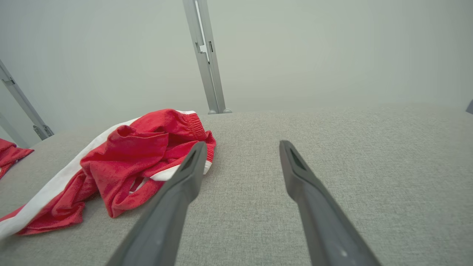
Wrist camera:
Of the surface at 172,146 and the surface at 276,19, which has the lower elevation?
It's the surface at 172,146.
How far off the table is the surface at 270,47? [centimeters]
It's 8 cm up.
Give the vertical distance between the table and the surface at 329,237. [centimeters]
It's 12 cm up.
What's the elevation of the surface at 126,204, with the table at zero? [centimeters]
Its height is 2 cm.
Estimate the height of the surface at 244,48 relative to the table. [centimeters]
It's 8 cm up.
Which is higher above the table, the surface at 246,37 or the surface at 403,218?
It's the surface at 246,37.
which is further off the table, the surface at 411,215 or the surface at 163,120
The surface at 163,120 is higher.
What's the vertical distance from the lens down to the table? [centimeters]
It's 19 cm up.
